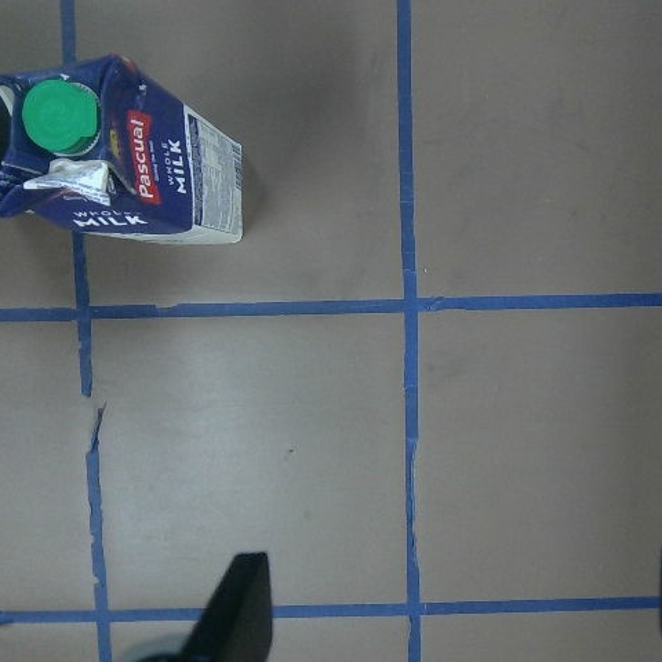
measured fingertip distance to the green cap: 256 mm
